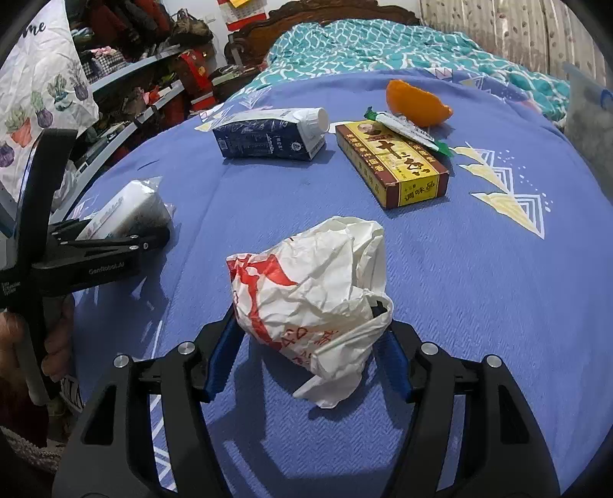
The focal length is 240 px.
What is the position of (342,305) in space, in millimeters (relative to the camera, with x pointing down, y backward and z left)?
(21, -82, -13)

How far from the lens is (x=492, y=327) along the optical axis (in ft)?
0.326

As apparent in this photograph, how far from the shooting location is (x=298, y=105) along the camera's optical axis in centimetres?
37.1

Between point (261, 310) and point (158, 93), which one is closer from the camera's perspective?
point (261, 310)

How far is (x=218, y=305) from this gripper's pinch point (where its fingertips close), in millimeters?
62

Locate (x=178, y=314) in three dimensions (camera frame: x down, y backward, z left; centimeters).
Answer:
(4.8, -14.7, 9.1)

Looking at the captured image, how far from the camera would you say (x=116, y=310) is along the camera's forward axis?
16.0 centimetres

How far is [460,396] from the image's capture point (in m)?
0.084

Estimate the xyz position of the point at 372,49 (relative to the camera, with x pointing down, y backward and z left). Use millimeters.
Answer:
(-1061, -906, -355)

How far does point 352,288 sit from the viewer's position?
87mm

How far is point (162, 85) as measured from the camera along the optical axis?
1.266m

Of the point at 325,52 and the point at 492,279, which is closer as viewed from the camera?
the point at 492,279

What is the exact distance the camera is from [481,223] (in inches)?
5.63

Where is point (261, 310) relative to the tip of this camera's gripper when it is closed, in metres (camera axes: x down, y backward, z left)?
(-0.013, 0.043, 0.018)

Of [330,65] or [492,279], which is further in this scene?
[330,65]

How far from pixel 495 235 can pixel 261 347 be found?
0.586ft

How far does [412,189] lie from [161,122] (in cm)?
181.4

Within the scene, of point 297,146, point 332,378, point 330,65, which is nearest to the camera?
point 332,378

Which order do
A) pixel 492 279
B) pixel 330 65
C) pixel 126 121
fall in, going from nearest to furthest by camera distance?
pixel 492 279 < pixel 330 65 < pixel 126 121

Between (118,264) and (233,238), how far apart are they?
93 mm

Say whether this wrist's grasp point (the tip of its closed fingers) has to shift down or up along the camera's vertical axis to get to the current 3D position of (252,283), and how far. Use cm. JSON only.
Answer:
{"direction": "up", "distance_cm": 2.2}

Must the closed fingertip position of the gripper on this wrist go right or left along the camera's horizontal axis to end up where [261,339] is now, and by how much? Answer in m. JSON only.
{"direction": "left", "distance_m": 0.019}

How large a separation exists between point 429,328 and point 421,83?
461 mm

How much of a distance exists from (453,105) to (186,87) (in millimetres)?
2021

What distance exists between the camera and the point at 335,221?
105 millimetres

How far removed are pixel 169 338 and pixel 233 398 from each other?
0.066 metres

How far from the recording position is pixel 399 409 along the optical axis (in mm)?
90
